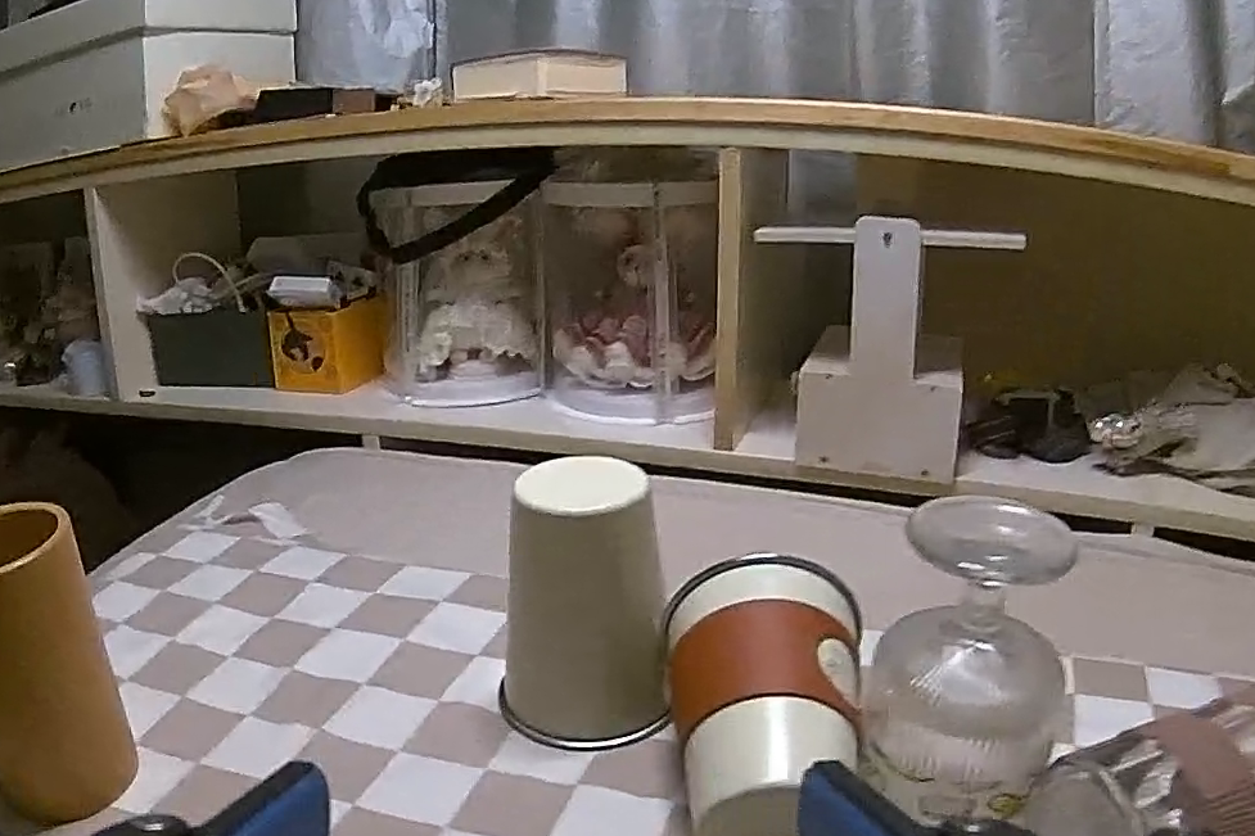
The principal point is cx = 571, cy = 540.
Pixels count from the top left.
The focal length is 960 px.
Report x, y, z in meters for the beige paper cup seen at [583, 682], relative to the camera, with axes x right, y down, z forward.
0.004, 0.059, 0.400
